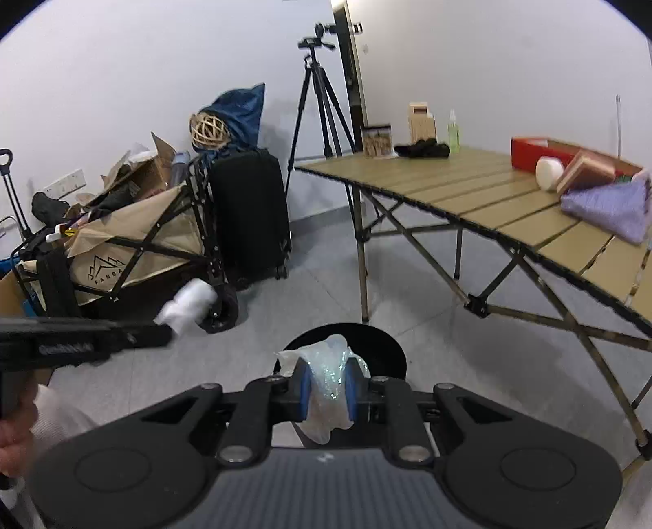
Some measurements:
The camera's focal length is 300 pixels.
1. Which one's nearer, the slatted tabletop @ (x=469, y=183) or pixel (x=573, y=234)? Format: JSON
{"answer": "pixel (x=573, y=234)"}
2. What's the camera depth reading for pixel (x=536, y=347) in inches? Format: JSON
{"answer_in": 29.1}
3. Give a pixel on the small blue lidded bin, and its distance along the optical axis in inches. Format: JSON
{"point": null, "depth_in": null}
4. Tell me how far it is between pixel (x=394, y=106) and pixel (x=79, y=184). (in inches) Format: JSON
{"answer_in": 107.1}
5. Can you see the bin? Format: JSON
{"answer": true}
